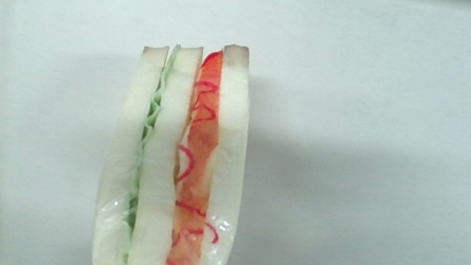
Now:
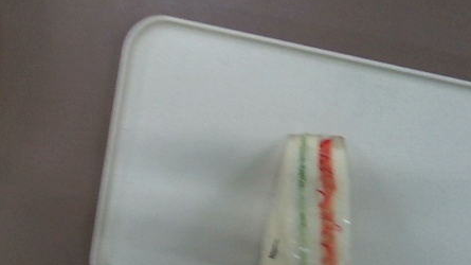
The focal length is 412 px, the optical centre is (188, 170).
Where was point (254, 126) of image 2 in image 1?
hidden
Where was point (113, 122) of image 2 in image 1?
out of view
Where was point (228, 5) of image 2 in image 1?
out of view
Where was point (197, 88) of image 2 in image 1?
[91, 30]
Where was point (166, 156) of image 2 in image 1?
[57, 140]
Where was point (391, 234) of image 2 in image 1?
[396, 234]
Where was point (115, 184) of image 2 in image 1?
out of view
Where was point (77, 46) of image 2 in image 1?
out of view
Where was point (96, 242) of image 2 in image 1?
out of view
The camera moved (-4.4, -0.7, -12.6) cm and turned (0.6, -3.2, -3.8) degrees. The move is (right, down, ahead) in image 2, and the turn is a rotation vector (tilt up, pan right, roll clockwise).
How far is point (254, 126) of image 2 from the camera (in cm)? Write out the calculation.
Match in image 1: hidden, so can't triangulate
Estimated depth ≈ 36.2 cm
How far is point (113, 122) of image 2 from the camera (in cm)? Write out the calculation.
Match in image 1: out of view, so can't triangulate
Estimated depth ≈ 37.3 cm
